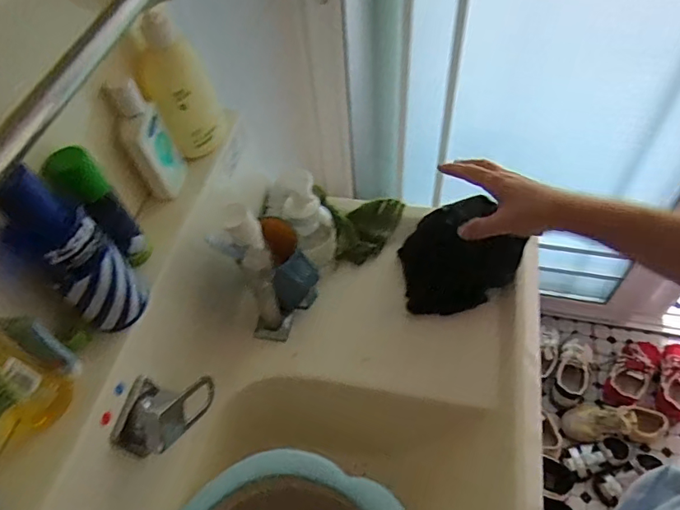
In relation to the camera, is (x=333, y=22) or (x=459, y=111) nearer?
(x=333, y=22)

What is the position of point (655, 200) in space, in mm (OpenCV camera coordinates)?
(727, -126, 1161)

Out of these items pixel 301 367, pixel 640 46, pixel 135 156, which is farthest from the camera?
pixel 640 46

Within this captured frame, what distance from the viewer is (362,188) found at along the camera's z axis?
1.270 meters

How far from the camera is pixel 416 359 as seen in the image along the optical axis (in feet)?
1.955

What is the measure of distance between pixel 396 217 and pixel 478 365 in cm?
22.2

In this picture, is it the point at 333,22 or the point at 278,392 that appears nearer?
the point at 278,392

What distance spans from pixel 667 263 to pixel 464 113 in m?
0.776

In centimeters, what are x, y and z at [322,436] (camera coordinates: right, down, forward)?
(-2.2, 22.6, 62.6)

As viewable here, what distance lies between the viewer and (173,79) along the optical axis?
0.495m

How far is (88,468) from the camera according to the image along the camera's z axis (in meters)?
0.583

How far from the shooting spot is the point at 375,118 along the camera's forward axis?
1148 mm

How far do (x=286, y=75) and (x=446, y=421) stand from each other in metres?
0.791

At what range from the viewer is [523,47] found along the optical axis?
953 millimetres

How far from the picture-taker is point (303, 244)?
0.630 metres

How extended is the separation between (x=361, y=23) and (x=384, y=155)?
33.1 centimetres

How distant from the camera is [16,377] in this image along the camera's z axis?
36.0cm

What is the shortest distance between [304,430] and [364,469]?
0.089 m

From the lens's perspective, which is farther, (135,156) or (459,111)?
(459,111)

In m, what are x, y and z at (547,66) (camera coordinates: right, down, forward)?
(0.414, -0.378, 1.007)

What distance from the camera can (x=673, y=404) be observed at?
4.216 ft

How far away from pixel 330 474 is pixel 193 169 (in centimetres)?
36.8

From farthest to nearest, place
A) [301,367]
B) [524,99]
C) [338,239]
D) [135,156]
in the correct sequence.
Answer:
[524,99]
[338,239]
[301,367]
[135,156]
